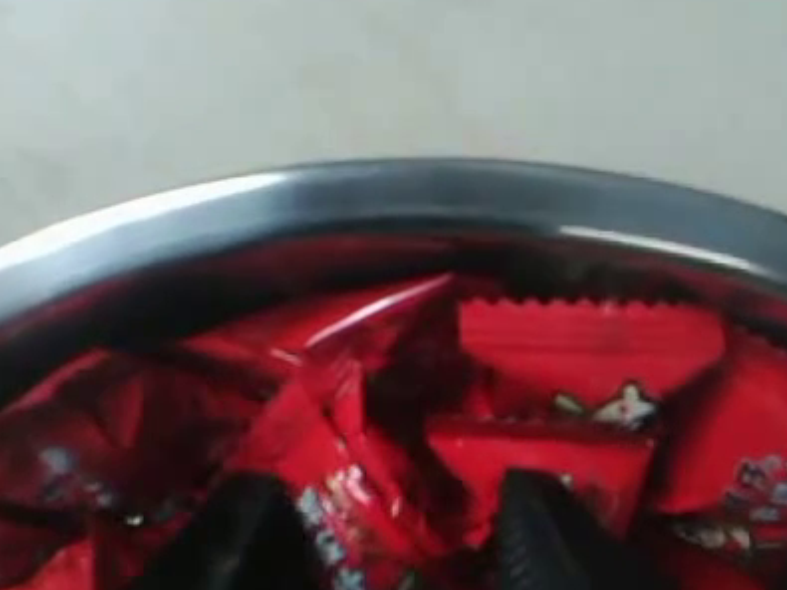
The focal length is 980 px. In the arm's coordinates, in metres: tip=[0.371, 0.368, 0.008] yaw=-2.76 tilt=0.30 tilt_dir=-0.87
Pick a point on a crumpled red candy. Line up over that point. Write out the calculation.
Crumpled red candy: at (361, 489)
Going straight down, the gripper lands at: (390, 539)
Error right in the picture ≈ -0.003 m
Error up in the picture ≈ 0.010 m
Picture right, in the arm's axes = (cos(yaw), sin(yaw)) = (cos(-2.76), sin(-2.76)) = (-0.928, -0.372)
Picture up, in the arm's axes = (-sin(yaw), cos(yaw)) = (0.372, -0.928)
Move = error right * picture right + error up * picture up = -0.003 * (-0.928, -0.372) + 0.010 * (0.372, -0.928) = (0.007, -0.008) m
Target = tip + move = (0.371, 0.368) + (0.007, -0.008) = (0.378, 0.360) m
Length of the move = sqrt(0.007^2 + (-0.008)^2) = 0.011 m
Lined up before the move (within 0.02 m)? 0.011 < 0.02, so yes
